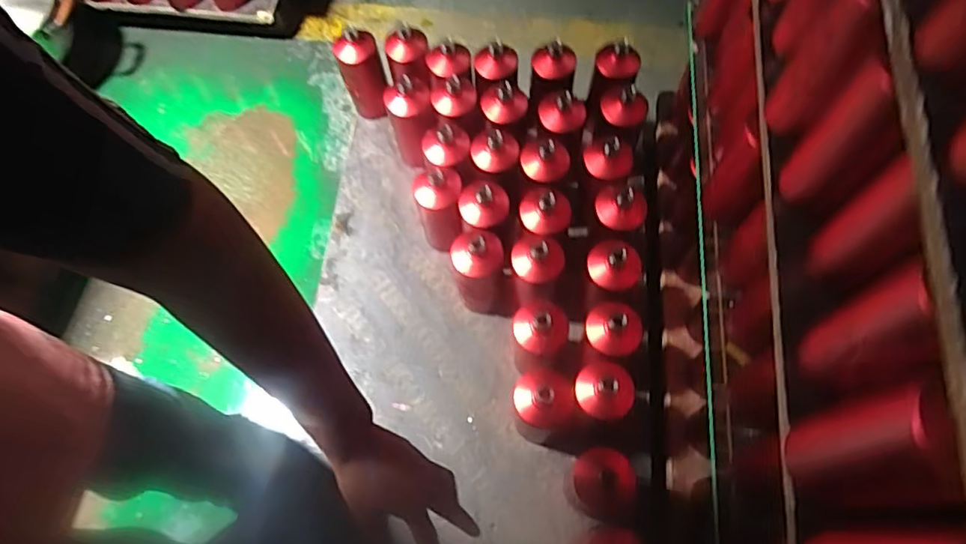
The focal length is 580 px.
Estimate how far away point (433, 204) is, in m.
1.009
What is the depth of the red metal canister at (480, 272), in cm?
98.9
